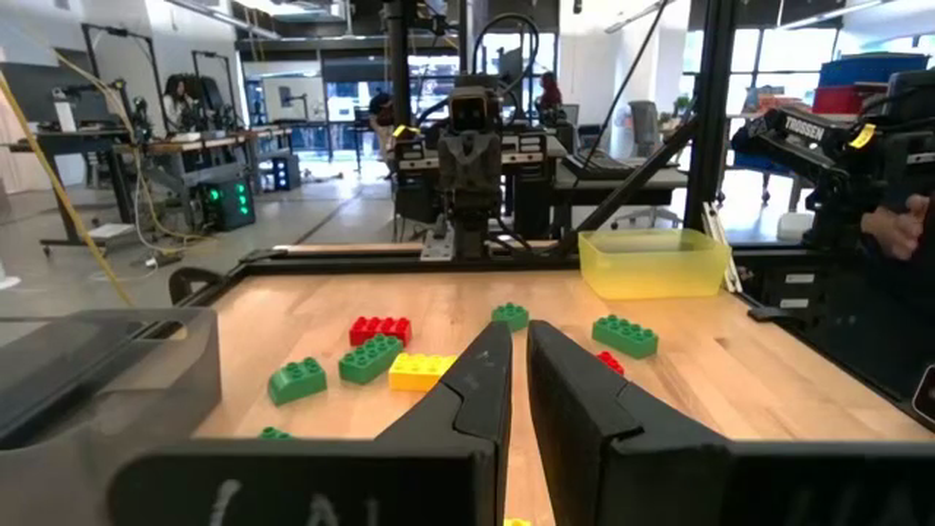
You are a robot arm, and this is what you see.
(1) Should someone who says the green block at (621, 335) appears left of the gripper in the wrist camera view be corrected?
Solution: yes
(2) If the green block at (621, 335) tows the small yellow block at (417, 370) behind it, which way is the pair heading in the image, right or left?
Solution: right
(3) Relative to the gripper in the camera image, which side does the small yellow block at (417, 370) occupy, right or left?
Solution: left
